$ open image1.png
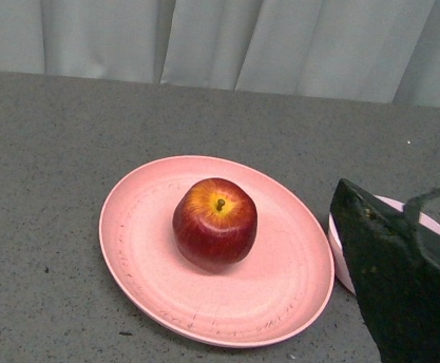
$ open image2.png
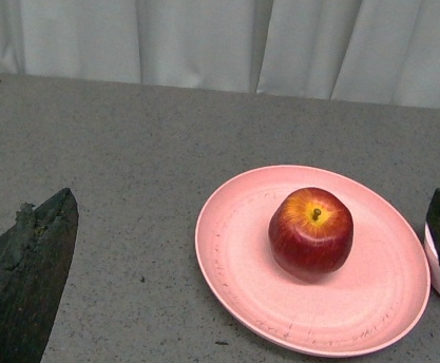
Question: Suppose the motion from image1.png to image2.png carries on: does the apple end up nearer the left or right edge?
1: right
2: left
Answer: 1: right

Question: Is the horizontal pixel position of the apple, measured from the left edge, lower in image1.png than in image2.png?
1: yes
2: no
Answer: 1: yes

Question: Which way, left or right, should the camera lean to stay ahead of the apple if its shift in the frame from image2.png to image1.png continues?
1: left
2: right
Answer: 1: left

